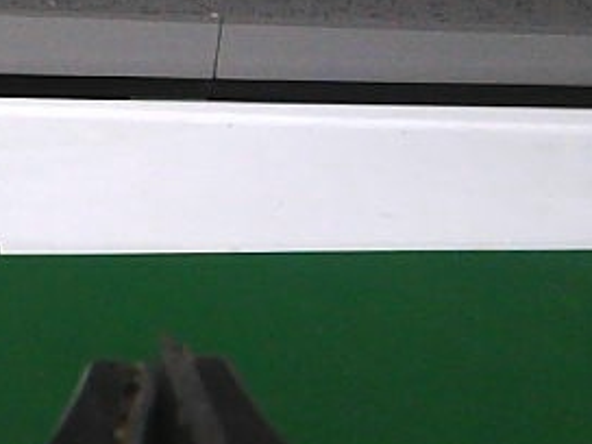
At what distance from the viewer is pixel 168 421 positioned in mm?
112

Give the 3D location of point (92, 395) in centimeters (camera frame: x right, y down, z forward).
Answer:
(-2.0, 1.7, 10.6)

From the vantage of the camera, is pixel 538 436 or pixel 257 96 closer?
pixel 538 436

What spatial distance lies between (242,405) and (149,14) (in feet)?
1.525

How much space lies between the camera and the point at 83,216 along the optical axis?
0.510m

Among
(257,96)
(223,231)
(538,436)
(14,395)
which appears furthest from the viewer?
(257,96)

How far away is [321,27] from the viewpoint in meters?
0.574

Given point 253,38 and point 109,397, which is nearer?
point 109,397

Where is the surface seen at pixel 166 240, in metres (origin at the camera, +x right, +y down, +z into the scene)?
(-0.062, 0.009, 0.507)

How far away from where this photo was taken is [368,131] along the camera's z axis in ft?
1.935

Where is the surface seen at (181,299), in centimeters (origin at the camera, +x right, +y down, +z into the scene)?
(-4.2, 2.8, 38.9)

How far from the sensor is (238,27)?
56.6 centimetres

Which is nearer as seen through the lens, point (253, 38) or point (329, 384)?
point (329, 384)

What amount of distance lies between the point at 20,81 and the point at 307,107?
6.31 inches

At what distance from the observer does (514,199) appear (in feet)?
1.855

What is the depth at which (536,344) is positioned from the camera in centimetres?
40.0

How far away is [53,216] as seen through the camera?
1.662 ft

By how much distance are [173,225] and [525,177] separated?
0.190 metres

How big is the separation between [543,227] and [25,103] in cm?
27.5

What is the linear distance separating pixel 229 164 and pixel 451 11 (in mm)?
140

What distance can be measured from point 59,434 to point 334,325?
295mm

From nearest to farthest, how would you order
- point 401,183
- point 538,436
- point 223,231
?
1. point 538,436
2. point 223,231
3. point 401,183

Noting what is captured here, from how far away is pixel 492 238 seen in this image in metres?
0.542
